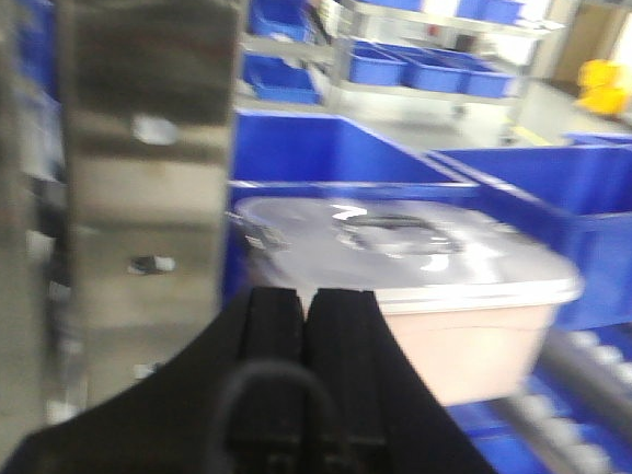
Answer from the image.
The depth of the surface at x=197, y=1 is 151 mm.
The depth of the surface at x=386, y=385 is 86 mm.
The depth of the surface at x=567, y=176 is 1146 mm.
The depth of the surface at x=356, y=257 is 503 mm.
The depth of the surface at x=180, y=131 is 168 mm.
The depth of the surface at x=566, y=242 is 661 mm.
